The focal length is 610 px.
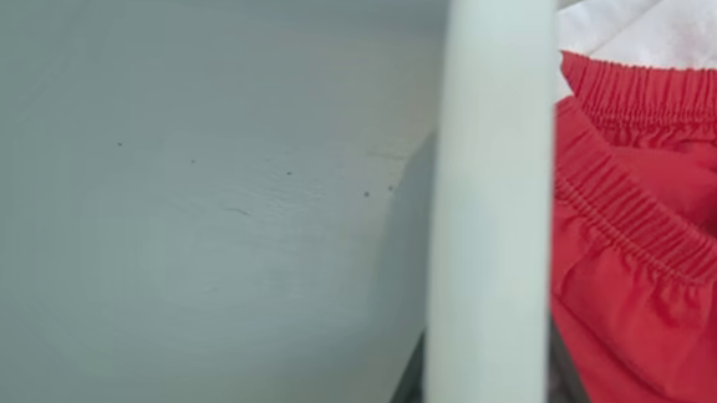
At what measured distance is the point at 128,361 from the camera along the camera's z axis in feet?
0.731

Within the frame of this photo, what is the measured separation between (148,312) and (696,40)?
20.0cm

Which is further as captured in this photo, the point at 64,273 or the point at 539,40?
the point at 64,273

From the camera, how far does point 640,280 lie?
153mm

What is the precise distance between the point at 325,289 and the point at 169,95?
8.5cm

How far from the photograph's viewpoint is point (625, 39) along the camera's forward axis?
0.175 m

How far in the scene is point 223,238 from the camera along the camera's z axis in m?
0.226

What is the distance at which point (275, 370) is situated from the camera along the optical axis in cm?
22.2

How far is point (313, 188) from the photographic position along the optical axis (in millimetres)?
227

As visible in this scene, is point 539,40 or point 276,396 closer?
point 539,40

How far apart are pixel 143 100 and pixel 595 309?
0.548 feet

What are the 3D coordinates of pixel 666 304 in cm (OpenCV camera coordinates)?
(8.4, 2.7, 15.2)

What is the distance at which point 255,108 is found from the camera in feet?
0.754

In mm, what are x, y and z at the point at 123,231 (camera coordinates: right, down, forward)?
(-79, 12, 226)

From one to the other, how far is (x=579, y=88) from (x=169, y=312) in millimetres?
156

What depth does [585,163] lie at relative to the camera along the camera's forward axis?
0.150m

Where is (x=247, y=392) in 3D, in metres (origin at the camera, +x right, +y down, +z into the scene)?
(-0.040, 0.069, 0.222)

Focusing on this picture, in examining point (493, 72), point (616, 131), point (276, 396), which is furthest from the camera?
point (276, 396)

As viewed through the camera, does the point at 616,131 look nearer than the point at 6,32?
Yes

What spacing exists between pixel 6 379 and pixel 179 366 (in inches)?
2.23

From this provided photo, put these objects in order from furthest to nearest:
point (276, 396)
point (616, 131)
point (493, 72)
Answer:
point (276, 396), point (616, 131), point (493, 72)

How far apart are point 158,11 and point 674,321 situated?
198 millimetres

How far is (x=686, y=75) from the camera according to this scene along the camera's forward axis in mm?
170
